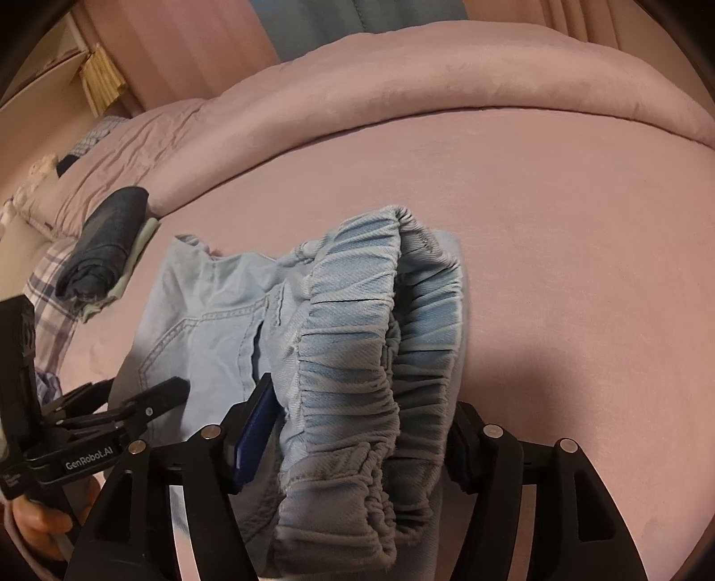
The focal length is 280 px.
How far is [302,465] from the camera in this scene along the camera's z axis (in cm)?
6.6

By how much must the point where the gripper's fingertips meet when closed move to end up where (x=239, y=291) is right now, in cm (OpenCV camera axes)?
(-7.0, -4.4, 2.4)

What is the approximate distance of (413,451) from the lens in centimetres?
8.1

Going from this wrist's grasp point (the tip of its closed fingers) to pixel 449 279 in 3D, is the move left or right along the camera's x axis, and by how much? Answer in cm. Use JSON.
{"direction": "right", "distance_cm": 3.7}

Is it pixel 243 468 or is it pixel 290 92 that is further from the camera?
pixel 290 92

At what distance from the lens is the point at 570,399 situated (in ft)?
0.253

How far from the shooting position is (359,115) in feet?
0.779

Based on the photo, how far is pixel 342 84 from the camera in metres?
0.220

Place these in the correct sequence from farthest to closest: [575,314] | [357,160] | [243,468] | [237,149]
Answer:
[237,149] → [357,160] → [575,314] → [243,468]

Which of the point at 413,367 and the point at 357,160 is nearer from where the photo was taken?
the point at 413,367

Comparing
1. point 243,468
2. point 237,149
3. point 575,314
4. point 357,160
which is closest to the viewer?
point 243,468

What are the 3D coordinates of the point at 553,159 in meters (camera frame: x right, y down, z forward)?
(0.149, -0.109, 0.146)

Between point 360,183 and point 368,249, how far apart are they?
13.6cm

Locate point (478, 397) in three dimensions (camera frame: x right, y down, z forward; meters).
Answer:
(0.047, 0.035, 0.093)

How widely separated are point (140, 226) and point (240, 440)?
1.406 feet

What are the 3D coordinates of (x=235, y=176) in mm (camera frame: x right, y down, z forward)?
(-159, -170, 312)

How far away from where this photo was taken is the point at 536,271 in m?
0.109

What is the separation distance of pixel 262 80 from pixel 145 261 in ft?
1.907

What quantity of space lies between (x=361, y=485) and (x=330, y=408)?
0.078 feet

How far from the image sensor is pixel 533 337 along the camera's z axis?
9.5cm

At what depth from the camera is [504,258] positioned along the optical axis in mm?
119

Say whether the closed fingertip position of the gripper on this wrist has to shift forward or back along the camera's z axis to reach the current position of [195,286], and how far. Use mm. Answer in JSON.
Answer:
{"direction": "forward", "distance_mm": 39}

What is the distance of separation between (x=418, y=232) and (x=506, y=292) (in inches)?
2.04

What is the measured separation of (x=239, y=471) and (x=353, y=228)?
0.083 m

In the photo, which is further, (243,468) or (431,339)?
(431,339)

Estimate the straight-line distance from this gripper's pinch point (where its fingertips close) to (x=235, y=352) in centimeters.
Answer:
6.7

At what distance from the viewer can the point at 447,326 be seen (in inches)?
3.98
